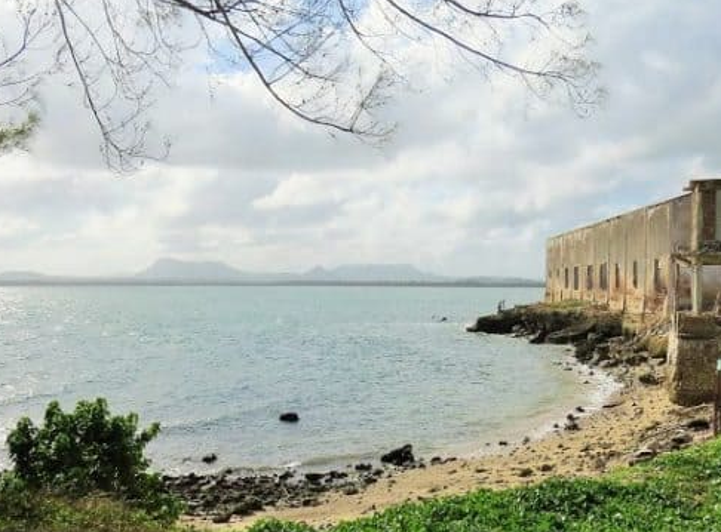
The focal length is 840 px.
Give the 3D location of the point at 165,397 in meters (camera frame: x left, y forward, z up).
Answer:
(7.27, 31.34, -4.91)

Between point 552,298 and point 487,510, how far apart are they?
60977mm

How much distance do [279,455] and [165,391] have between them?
12.5 meters

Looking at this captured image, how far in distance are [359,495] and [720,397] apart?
6.92m

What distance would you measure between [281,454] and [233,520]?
22.2 ft

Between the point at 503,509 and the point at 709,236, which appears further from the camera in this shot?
the point at 709,236

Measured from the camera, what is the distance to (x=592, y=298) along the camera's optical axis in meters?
51.1

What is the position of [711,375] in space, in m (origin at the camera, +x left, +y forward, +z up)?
(-8.35, 20.35, -2.61)

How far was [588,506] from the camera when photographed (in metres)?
9.01

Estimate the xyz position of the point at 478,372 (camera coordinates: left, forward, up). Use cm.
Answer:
(-509, 3671, -461)

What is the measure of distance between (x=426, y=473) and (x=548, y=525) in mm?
10357

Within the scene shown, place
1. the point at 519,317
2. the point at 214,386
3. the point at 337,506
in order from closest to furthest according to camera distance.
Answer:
1. the point at 337,506
2. the point at 214,386
3. the point at 519,317

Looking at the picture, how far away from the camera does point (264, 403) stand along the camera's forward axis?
29.8 metres

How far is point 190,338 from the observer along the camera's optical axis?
201 ft

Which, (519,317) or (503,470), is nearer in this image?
(503,470)

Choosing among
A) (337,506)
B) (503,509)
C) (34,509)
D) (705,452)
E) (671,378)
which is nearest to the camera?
(34,509)

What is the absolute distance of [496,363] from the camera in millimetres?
39898

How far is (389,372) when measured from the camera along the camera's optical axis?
38.3 metres

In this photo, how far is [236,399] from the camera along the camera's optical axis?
30842 mm

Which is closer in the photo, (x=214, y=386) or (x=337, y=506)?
(x=337, y=506)

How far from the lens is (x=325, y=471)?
19545 millimetres

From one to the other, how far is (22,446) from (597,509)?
19.9 ft

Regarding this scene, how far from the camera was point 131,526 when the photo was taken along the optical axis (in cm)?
638
